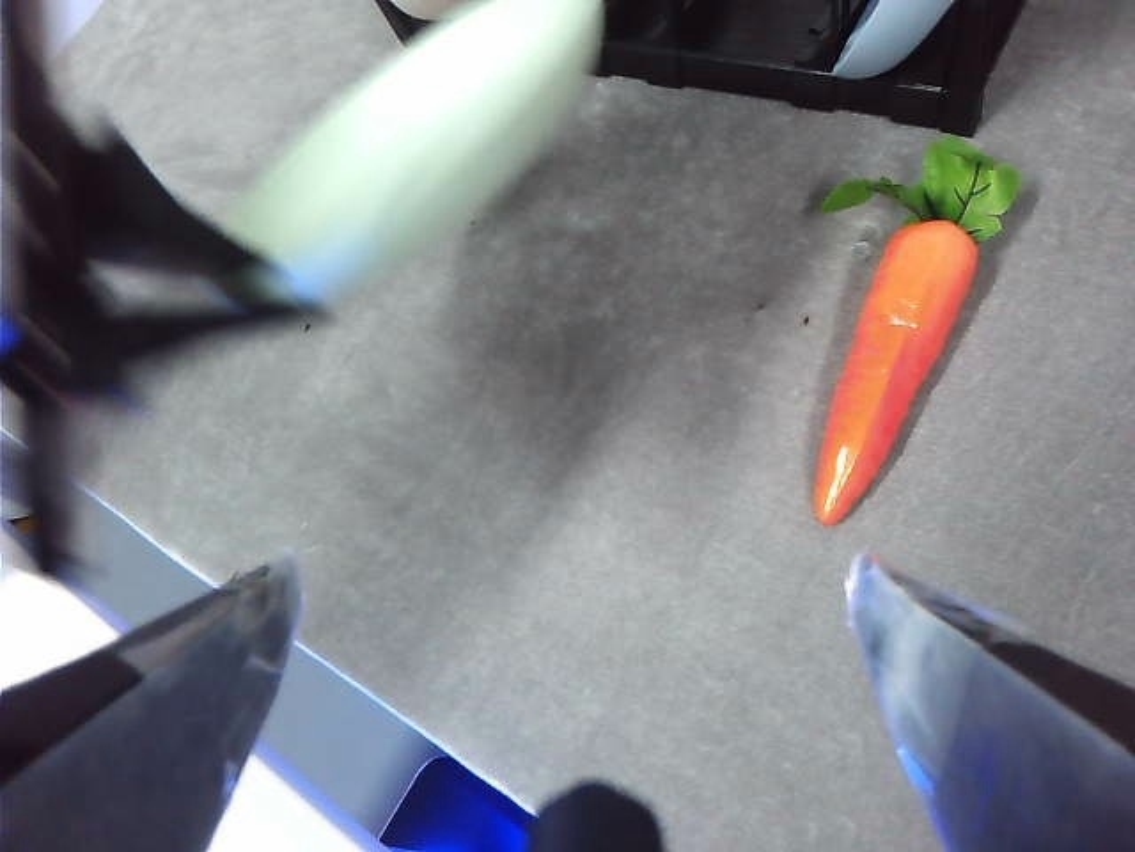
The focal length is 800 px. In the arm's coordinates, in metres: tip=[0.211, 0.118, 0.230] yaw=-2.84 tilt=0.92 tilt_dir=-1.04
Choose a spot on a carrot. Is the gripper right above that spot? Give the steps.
Carrot: at (919, 288)
Going straight down, the gripper lands at: (731, 755)
Offset right in the picture ~ 0.099 m
Offset up in the picture ~ 0.174 m
Picture right, in the arm's axes = (cos(yaw), sin(yaw)) = (cos(-2.84), sin(-2.84)) = (-0.955, -0.297)
Picture up, in the arm's axes = (-sin(yaw), cos(yaw)) = (0.297, -0.955)
Move = offset right * picture right + offset up * picture up = 0.099 * (-0.955, -0.297) + 0.174 * (0.297, -0.955) = (-0.043, -0.196) m
Target = tip + move = (0.211, 0.118) + (-0.043, -0.196) = (0.168, -0.078) m
Distance to move = sqrt((-0.043)**2 + (-0.196)**2) = 0.201 m
Lined up (within 0.02 m)? 0.201 >= 0.02, so no
